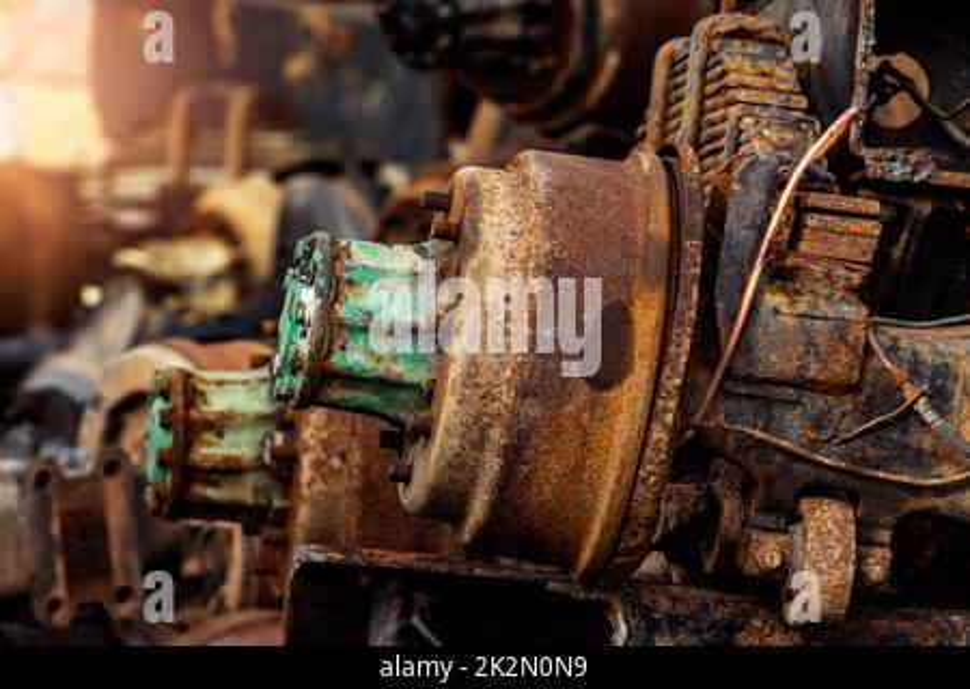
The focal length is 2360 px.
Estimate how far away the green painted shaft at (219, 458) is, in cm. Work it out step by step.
Edge pixels: (252, 369), (252, 531)
Physical span: about 18.3 cm
Apparent span = 531 - 369 = 162 px
Distance from the camera = focal length * physical span / apparent span = 2360 * 18.3 / 162 = 266.6 cm
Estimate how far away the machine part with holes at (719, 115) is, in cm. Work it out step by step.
Edge pixels: (710, 15), (709, 195)
Physical span: about 18.6 cm
Apparent span = sqrt((710 - 709)^2 + (195 - 15)^2) = 180 px
Distance from the camera = focal length * physical span / apparent span = 2360 * 18.6 / 180 = 243.9 cm
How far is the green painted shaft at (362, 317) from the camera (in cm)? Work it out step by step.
Edge pixels: (424, 242), (403, 427)
Physical span: about 17.7 cm
Apparent span = sqrt((424 - 403)^2 + (427 - 242)^2) = 186 px
Distance from the camera = focal length * physical span / apparent span = 2360 * 17.7 / 186 = 224.6 cm
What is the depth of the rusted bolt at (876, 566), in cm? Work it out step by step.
Edge pixels: (874, 545), (874, 587)
Physical span: about 4.0 cm
Apparent span = 587 - 545 = 42 px
Distance from the camera = focal length * physical span / apparent span = 2360 * 4.0 / 42 = 224.8 cm
